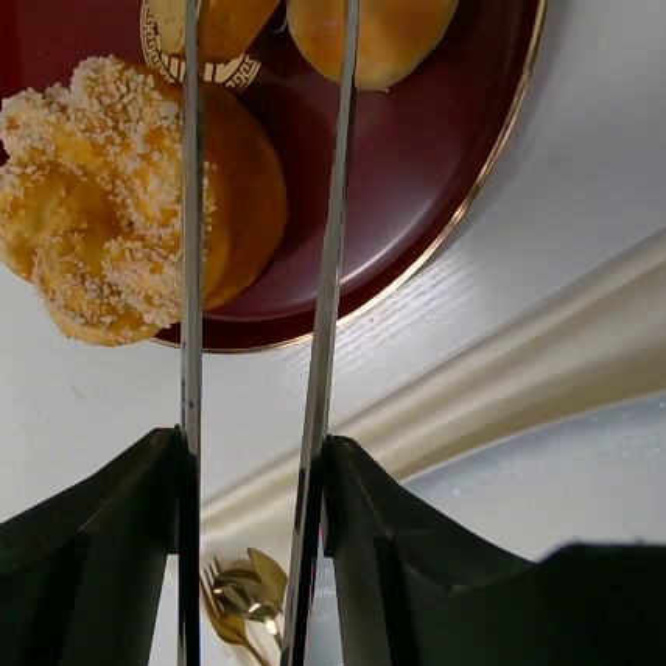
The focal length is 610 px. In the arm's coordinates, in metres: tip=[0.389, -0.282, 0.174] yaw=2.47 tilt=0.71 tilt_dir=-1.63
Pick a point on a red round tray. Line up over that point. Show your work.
Red round tray: at (427, 136)
Where the gripper would land: (412, 320)
Gap right in the image ≈ 0.003 m
Gap up in the image ≈ 0.079 m
Image right, in the arm's axes = (cos(yaw), sin(yaw)) = (cos(2.47), sin(2.47)) = (-0.783, 0.622)
Image up, in the arm's axes = (-sin(yaw), cos(yaw)) = (-0.622, -0.783)
Move = gap right × image right + gap up × image up = 0.003 × (-0.783, 0.622) + 0.079 × (-0.622, -0.783) = (-0.051, -0.060) m
Goal = tip + move = (0.389, -0.282) + (-0.051, -0.060) = (0.338, -0.342) m
Distance to move = √((-0.051)² + (-0.060)²) = 0.079 m
Already lined up (within 0.02 m)? 0.079 ≥ 0.02, so no
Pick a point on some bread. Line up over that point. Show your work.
Bread: at (400, 30)
Where the gripper would land: (412, 320)
Gap right in the image ≈ -0.002 m
Gap up in the image ≈ 0.112 m
Image right, in the arm's axes = (cos(yaw), sin(yaw)) = (cos(2.47), sin(2.47)) = (-0.783, 0.622)
Image up, in the arm's axes = (-sin(yaw), cos(yaw)) = (-0.622, -0.783)
Move = gap right × image right + gap up × image up = -0.002 × (-0.783, 0.622) + 0.112 × (-0.622, -0.783) = (-0.068, -0.089) m
Goal = tip + move = (0.389, -0.282) + (-0.068, -0.089) = (0.321, -0.371) m
Distance to move = √((-0.068)² + (-0.089)²) = 0.112 m
Already lined up (within 0.02 m)? 0.112 ≥ 0.02, so no
